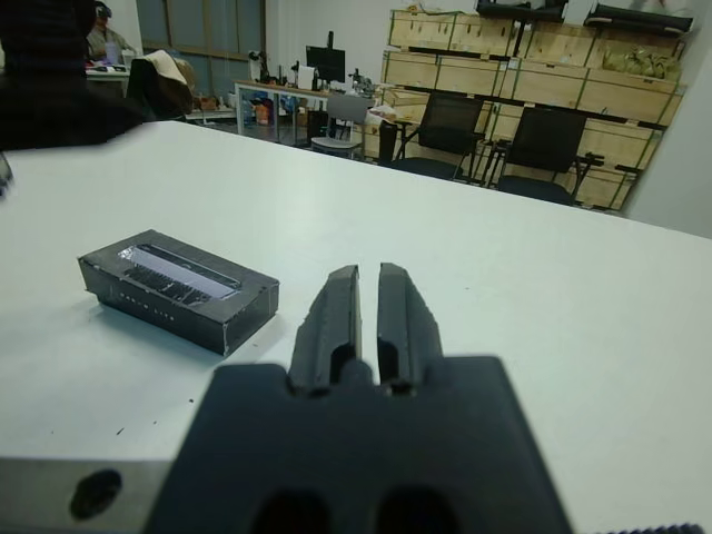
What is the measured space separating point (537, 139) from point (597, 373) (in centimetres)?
252.9

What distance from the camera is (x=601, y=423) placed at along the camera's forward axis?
0.190 meters

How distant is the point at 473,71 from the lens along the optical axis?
2.580 m

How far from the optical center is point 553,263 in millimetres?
381

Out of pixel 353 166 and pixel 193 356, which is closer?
pixel 193 356

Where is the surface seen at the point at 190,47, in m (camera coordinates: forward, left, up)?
(3.900, 2.114, 2.852)

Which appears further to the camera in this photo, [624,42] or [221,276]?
[624,42]

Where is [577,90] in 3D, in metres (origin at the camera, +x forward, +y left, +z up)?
(2.250, -1.451, 1.343)

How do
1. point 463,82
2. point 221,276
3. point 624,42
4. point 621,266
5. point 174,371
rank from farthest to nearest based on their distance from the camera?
point 463,82 > point 624,42 > point 621,266 > point 221,276 > point 174,371

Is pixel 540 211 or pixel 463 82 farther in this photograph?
pixel 463 82

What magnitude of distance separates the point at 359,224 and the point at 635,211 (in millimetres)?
2659

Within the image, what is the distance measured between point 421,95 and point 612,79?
141.0 cm

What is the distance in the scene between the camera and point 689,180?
2.024 metres

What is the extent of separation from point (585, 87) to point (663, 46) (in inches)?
18.70

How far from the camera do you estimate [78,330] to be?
0.198 meters

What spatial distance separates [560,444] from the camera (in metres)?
0.175

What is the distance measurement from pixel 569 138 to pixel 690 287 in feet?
7.586

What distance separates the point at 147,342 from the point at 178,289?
0.116 ft

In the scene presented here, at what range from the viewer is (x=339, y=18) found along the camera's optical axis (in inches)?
144.56

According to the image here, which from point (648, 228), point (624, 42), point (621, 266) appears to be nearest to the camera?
point (621, 266)

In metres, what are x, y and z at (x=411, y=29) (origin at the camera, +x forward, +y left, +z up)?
(2.750, -0.366, 2.146)

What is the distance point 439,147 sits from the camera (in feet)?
8.733

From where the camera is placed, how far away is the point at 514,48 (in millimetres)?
2386
